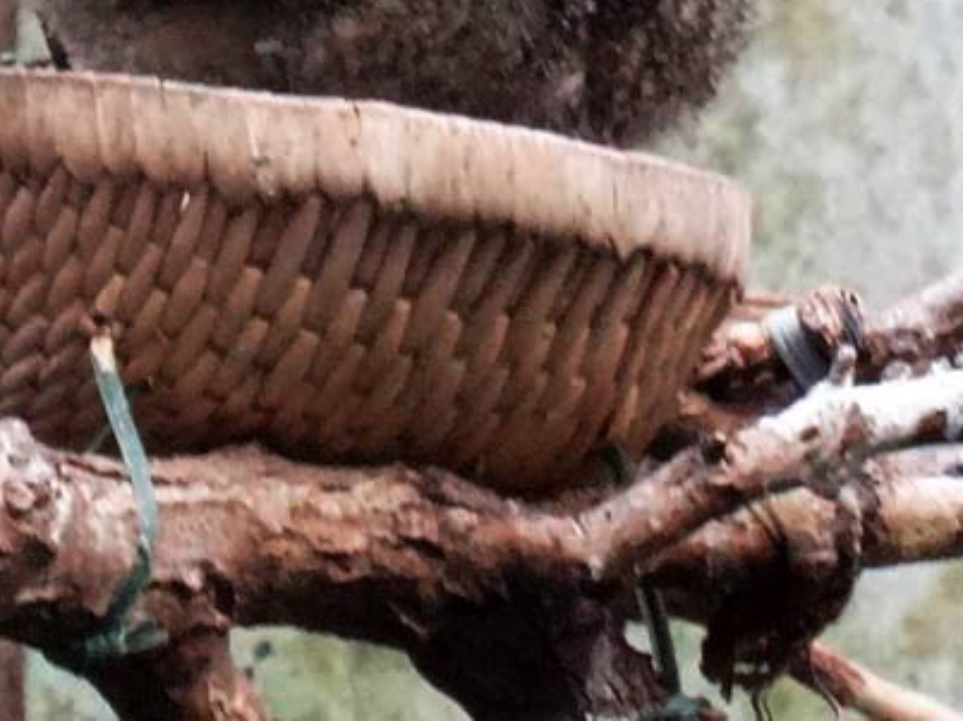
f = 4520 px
The green string near column 144, row 528 appears at a camera distance of 0.75 metres.
The estimated depth of the spot at column 238, row 15 from the camera is 0.92 metres.
From where the picture was taken, the woven basket nest is about 0.78 metres away.
